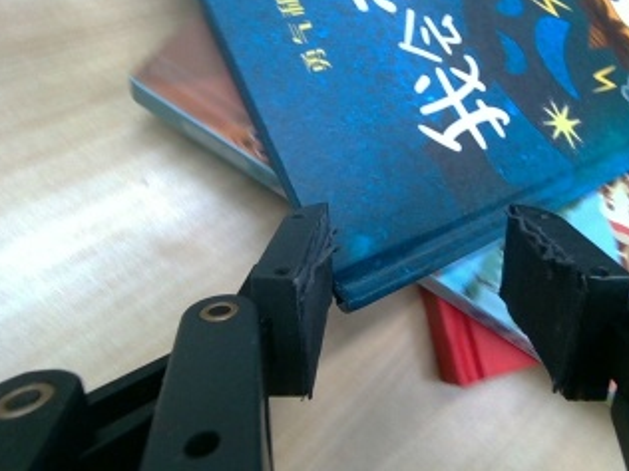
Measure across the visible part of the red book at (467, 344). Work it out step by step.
True size ≈ 2.1 cm
Opposite edges: (445, 380), (481, 324)
Size in the image = √((481 − 445)² + (380 − 324)²) = 67 px
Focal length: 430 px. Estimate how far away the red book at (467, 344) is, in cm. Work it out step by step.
Distance from the camera = focal length × true size / size in the image = 430 × 2.1 / 67 = 13.5 cm
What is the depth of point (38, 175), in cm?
11.4
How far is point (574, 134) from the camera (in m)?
0.161
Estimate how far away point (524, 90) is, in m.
0.156
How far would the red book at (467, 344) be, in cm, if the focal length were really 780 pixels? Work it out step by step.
Distance from the camera = focal length × true size / size in the image = 780 × 2.1 / 67 = 24.4 cm
